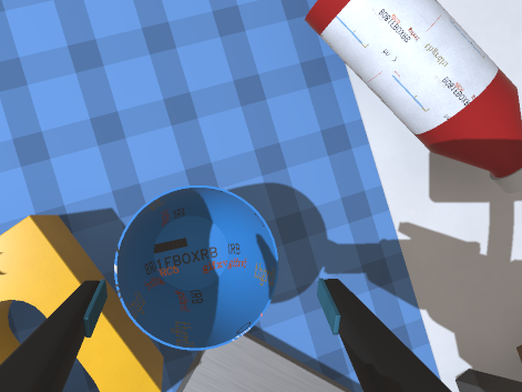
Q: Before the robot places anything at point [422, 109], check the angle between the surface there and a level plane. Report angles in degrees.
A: 65°.
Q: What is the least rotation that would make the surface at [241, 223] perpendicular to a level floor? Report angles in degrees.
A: 12°.
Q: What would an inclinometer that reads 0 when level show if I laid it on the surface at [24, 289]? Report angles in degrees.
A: 0°.
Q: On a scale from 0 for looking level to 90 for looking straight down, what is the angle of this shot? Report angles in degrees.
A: 77°.
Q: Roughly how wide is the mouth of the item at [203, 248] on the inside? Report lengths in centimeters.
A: 7.9 cm.
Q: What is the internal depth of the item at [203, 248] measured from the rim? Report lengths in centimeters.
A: 7.5 cm.
